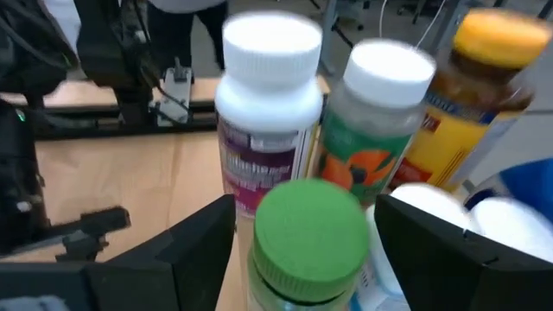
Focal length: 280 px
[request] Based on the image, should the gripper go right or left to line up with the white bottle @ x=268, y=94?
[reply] Left.
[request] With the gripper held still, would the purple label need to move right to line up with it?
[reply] Yep.
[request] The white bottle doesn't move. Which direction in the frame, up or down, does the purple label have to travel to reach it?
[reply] Up.
